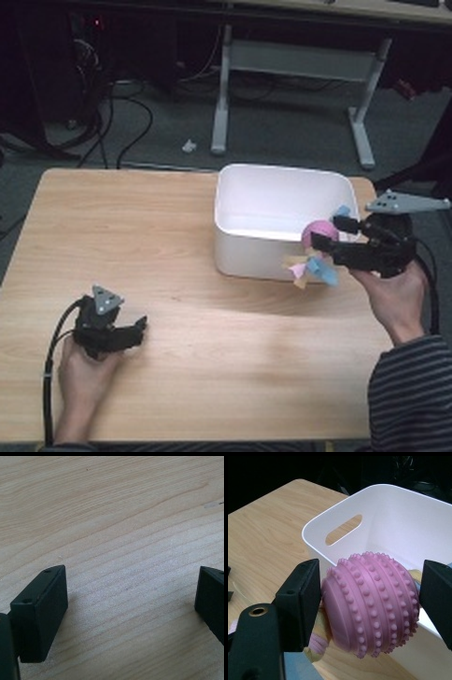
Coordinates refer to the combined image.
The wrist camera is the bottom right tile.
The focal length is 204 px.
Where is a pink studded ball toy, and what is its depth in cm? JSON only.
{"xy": [369, 602], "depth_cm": 9.0}
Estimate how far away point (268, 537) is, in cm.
48.8
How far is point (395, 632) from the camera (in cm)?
9.5
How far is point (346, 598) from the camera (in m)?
0.092
